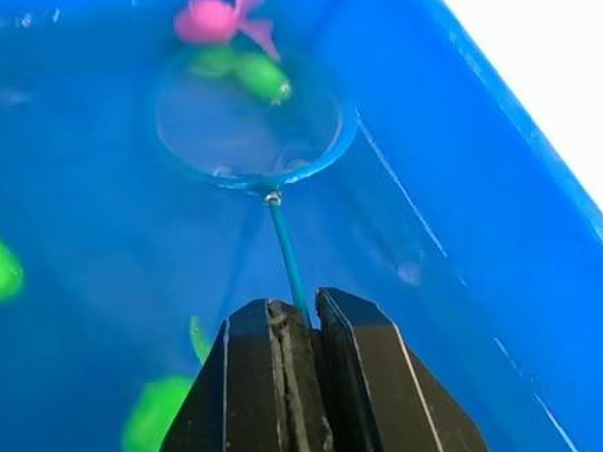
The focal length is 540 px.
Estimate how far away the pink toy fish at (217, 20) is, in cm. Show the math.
Physical span ≈ 2.9 cm
Opposite edges: (176, 33), (250, 11)
Span in pixels = √((250 − 176)² + (33 − 11)²) = 77 px
Depth = focal length × physical span / span in pixels = 540 × 2.9 / 77 = 20.3 cm
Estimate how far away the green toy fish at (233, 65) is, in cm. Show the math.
Physical span ≈ 3.6 cm
Opposite edges: (199, 52), (292, 89)
Span in pixels = √((292 − 199)² + (89 − 52)²) = 100 px
Depth = focal length × physical span / span in pixels = 540 × 3.6 / 100 = 19.4 cm
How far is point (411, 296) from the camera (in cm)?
19.0
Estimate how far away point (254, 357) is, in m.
0.069
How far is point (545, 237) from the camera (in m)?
0.161
